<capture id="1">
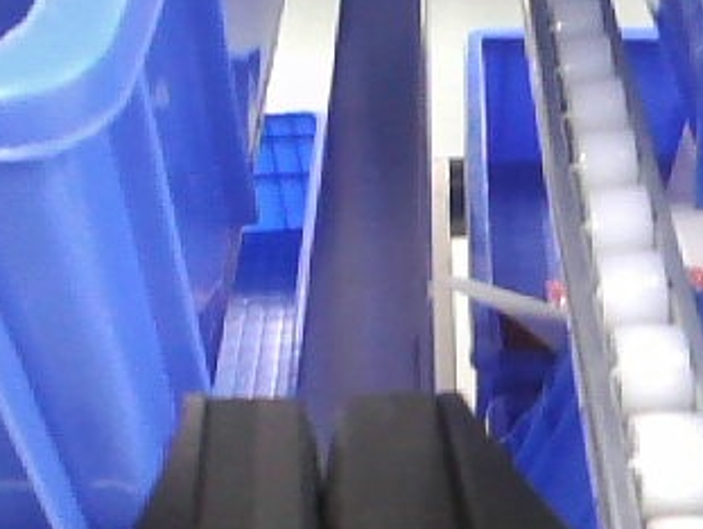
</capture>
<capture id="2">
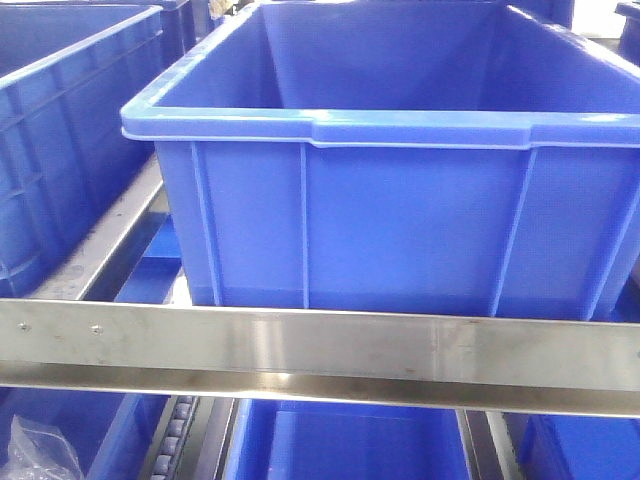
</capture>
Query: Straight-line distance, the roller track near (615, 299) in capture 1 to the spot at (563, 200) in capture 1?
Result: around 6 centimetres
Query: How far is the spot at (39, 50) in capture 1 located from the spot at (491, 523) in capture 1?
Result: around 14 centimetres
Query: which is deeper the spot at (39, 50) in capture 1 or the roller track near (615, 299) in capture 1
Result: the roller track near (615, 299) in capture 1
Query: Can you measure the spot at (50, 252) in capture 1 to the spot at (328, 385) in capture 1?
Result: around 13 centimetres
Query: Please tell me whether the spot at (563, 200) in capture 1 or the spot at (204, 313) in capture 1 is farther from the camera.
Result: the spot at (563, 200) in capture 1
